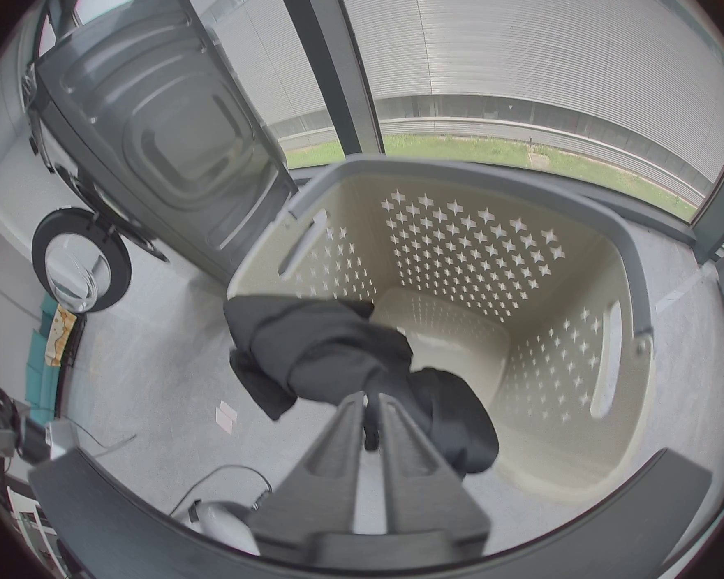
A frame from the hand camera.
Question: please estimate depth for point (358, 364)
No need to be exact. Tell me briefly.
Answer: The distance between the lens and point (358, 364) is 0.18m.

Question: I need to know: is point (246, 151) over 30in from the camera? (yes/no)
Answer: No.

